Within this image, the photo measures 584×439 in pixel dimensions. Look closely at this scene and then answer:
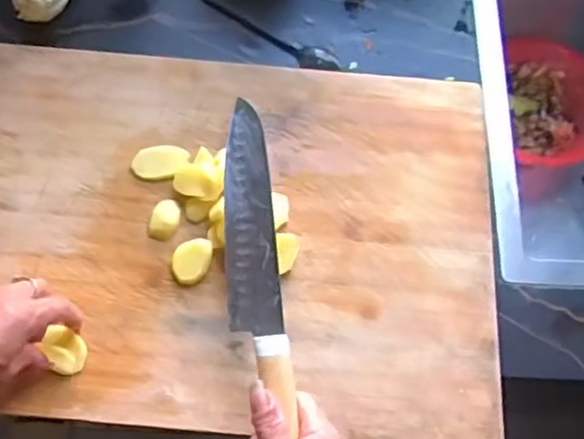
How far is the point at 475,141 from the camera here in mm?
624

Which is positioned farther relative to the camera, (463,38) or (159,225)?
(463,38)

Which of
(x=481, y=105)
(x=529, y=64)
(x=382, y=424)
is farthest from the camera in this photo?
(x=529, y=64)

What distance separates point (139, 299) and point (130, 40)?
273mm

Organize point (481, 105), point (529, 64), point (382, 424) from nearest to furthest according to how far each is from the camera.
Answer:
point (382, 424) → point (481, 105) → point (529, 64)

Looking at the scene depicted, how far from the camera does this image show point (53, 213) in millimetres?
538

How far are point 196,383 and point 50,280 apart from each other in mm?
151

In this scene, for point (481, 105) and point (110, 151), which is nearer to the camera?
point (110, 151)

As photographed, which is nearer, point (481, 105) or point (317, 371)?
point (317, 371)

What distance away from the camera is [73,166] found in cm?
55.9

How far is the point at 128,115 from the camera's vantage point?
58.6 centimetres

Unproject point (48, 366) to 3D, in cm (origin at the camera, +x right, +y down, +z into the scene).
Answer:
(-19.5, 11.7, 47.9)

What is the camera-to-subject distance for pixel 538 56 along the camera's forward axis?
90.4 cm

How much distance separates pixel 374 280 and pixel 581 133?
1.586 ft

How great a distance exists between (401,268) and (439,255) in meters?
0.04

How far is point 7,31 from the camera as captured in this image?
60.4 cm

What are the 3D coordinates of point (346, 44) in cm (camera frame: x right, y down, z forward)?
(4.9, -17.4, 67.0)

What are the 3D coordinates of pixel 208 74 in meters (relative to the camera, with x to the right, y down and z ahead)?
(-0.083, -0.136, 0.613)

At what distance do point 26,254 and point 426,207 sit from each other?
35.5 centimetres

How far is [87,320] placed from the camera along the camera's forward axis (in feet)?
1.67

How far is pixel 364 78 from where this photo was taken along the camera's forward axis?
62.7 centimetres

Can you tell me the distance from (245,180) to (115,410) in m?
0.21

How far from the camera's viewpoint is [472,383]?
54.5 cm
